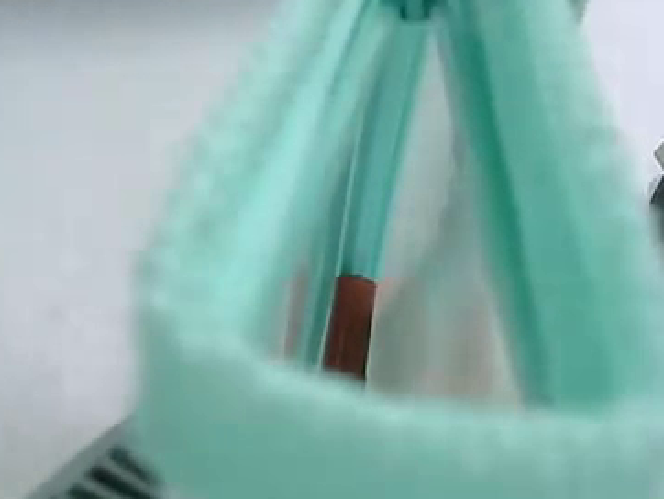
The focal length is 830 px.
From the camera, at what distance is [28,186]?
1.149ft

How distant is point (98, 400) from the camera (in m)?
0.28

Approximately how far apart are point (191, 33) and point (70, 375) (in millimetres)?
210

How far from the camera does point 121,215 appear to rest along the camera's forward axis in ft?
1.12

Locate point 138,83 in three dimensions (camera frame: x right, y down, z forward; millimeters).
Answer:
(-95, -81, 400)

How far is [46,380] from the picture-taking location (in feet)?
0.95

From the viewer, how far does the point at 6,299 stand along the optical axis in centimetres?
31.1

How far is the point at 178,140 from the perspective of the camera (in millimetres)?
374

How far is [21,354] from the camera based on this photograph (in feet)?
0.97

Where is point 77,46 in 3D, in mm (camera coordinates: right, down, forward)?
(-130, -104, 417)

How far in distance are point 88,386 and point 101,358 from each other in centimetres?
1.1

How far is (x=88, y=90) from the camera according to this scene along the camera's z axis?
0.39 m

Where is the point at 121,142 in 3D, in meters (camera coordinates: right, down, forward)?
(-0.095, -0.048, 0.371)

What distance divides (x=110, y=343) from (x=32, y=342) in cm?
2.8

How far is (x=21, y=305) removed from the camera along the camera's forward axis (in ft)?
1.01
